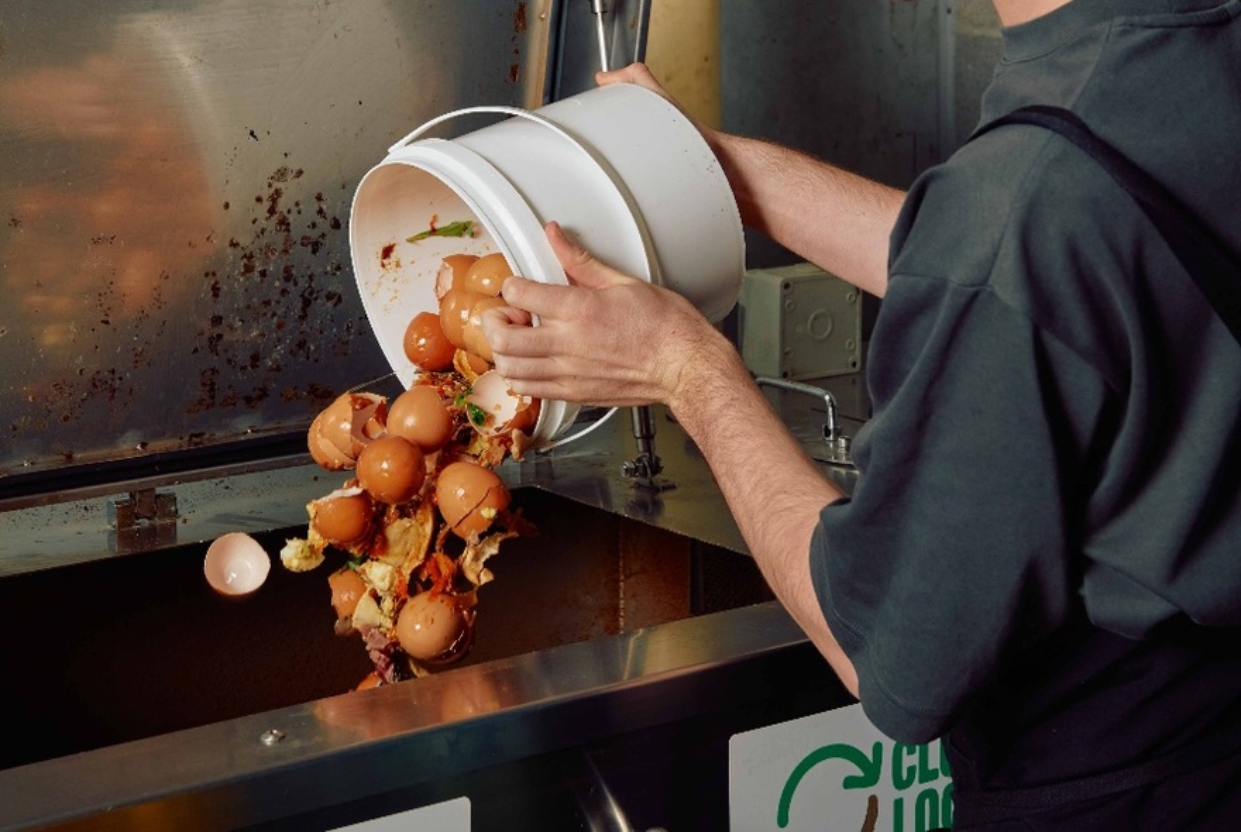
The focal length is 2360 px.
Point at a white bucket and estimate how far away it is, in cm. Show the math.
Location: (539, 184)
Endpoints: (350, 234), (728, 186)
Size in the image = √((728 − 350)² + (234 − 186)²) = 381 px
Physical size ≈ 24.9 cm
Distance from the camera = focal length × physical size / size in the image = 2360 × 24.9 / 381 = 154.2 cm
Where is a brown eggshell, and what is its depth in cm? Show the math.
Location: (470, 498)
Endpoints: (453, 463), (485, 530)
Size in the image = √((485 − 453)² + (530 − 463)²) = 74 px
Physical size ≈ 5.3 cm
Distance from the camera = focal length × physical size / size in the image = 2360 × 5.3 / 74 = 169.0 cm
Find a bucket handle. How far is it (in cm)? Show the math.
Location: (574, 144)
Endpoints: (490, 107), (611, 415)
Size in the image = √((611 − 490)² + (415 − 107)²) = 331 px
Physical size ≈ 20.5 cm
Distance from the camera = focal length × physical size / size in the image = 2360 × 20.5 / 331 = 146.2 cm
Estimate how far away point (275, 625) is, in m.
1.914
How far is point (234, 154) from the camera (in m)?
1.941
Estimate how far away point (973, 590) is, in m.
1.188
